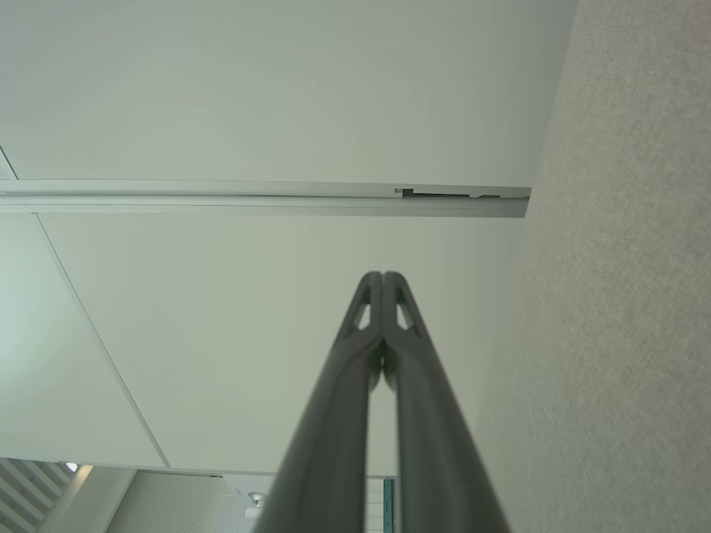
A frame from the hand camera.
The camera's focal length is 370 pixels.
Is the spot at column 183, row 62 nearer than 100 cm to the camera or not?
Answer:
Yes.
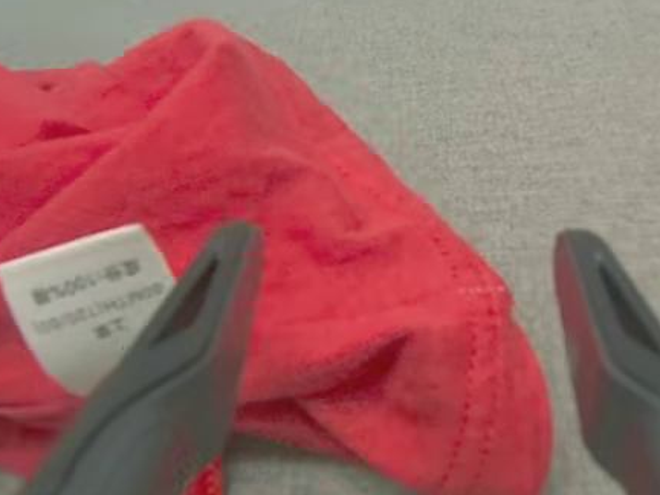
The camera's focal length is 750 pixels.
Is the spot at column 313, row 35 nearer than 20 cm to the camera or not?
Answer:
No.
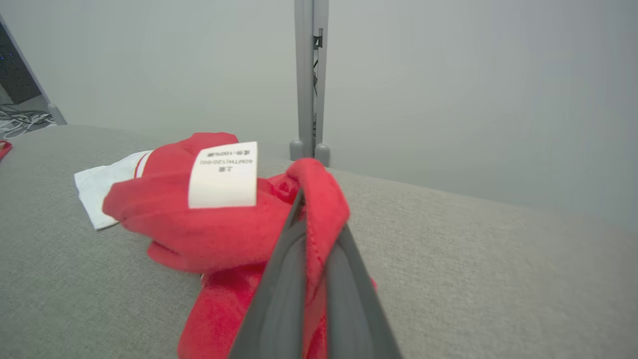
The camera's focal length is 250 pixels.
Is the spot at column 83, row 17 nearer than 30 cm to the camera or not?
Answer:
No.
